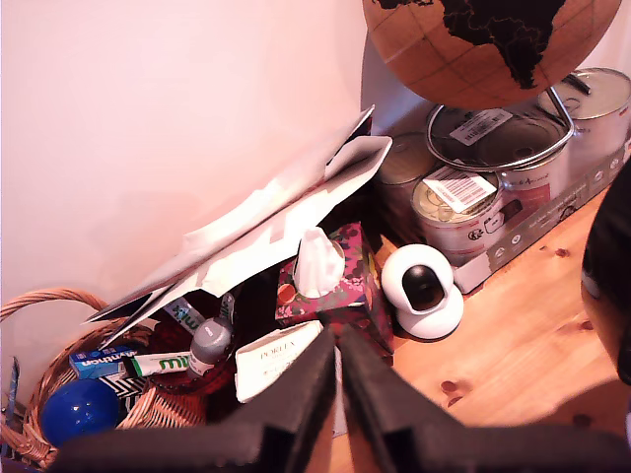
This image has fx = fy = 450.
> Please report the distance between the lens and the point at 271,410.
8.5 centimetres.
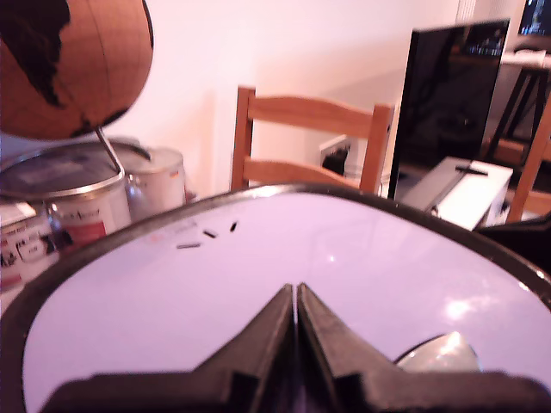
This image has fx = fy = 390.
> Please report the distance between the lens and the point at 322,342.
9.0 centimetres.
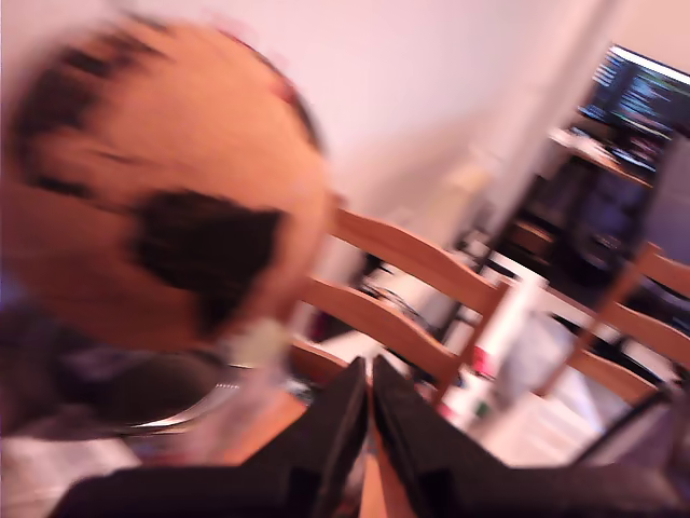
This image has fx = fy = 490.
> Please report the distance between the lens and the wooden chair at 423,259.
78.3 centimetres.
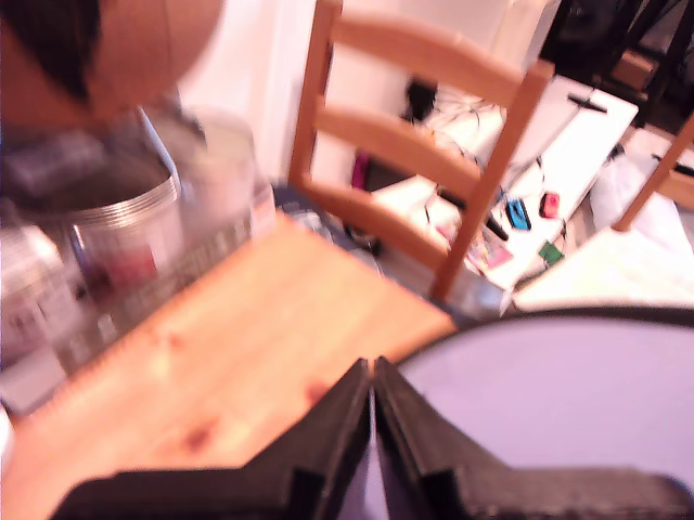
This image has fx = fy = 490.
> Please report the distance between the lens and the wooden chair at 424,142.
71.1 centimetres.
